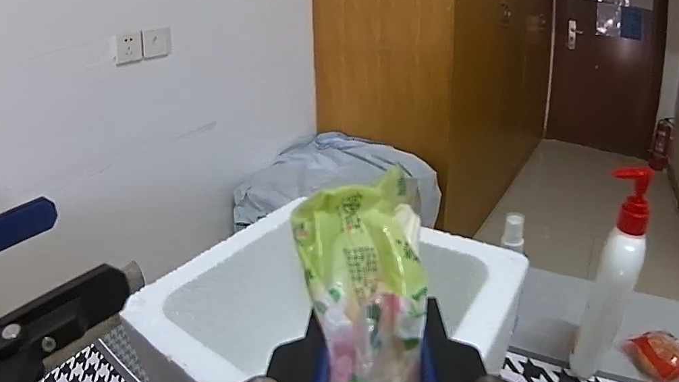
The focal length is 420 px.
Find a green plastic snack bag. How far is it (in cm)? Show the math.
Location: (361, 256)
Opposite edges: (317, 317), (427, 293)
Size in pixels = sqrt((427 - 317)**2 + (317 - 293)**2) = 113 px
True size ~ 3.0 cm
Distance from the camera = focal length * true size / size in pixels = 420 * 3.0 / 113 = 11.2 cm
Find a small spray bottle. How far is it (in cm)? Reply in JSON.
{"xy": [513, 229], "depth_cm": 36.7}
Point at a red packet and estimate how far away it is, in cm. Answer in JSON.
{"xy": [661, 354], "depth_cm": 32.0}
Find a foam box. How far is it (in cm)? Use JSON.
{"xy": [212, 364], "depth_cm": 16.4}
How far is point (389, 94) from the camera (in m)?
1.509
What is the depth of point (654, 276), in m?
1.676
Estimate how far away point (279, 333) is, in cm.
30.4
